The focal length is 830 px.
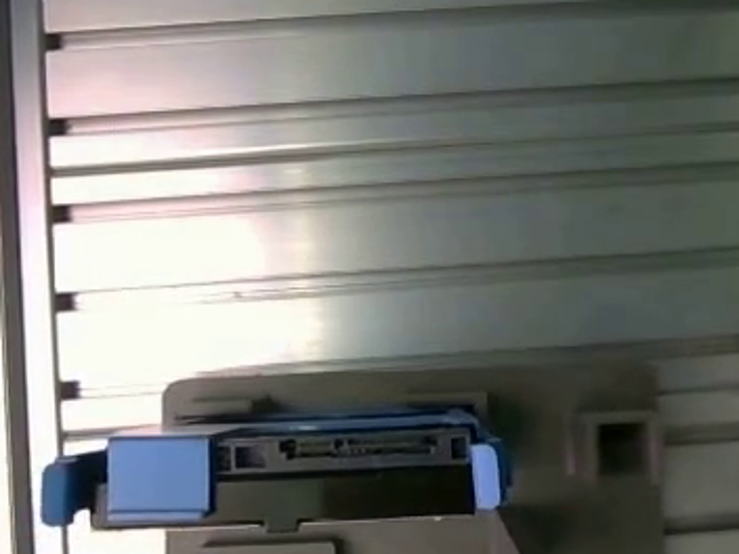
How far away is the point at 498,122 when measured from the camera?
1.246ft

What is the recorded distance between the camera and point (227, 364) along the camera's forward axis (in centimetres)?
37.8

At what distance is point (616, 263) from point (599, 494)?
104mm

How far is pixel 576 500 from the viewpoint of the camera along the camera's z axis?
1.163 ft

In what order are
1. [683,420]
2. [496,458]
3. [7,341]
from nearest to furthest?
[496,458], [683,420], [7,341]

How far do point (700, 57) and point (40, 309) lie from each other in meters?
0.321

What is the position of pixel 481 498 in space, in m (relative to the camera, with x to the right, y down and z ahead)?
(0.028, 0.055, 0.204)

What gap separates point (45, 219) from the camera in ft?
1.278

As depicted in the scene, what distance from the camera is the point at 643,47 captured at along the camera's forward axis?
378 mm

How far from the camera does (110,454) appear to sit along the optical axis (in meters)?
0.217

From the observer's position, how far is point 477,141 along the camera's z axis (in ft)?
1.245

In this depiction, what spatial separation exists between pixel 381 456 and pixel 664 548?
0.202 metres

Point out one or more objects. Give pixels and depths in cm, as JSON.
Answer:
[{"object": "disk", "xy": [292, 458], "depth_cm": 21.8}]

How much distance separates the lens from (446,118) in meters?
0.382

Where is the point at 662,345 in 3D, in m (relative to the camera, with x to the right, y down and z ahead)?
(0.133, 0.031, 0.364)

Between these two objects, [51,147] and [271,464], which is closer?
[271,464]

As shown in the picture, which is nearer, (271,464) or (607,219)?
(271,464)

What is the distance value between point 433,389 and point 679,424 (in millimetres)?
112
